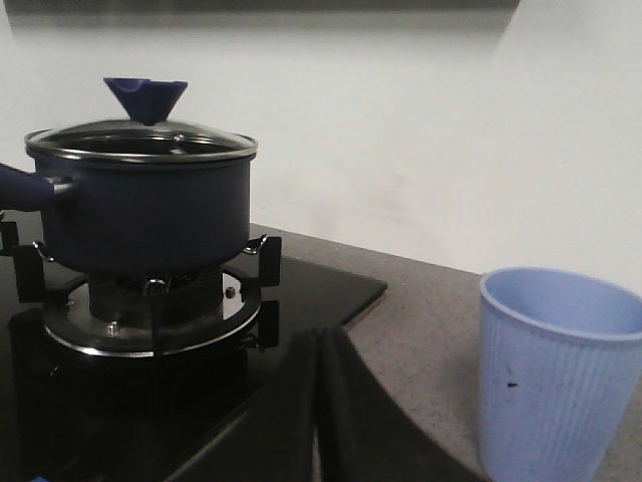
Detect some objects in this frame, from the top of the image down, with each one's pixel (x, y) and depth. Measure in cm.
dark blue cooking pot: [146, 194], 32.5 cm
blue plastic cup: [561, 356], 21.3 cm
black gas stove: [101, 380], 33.4 cm

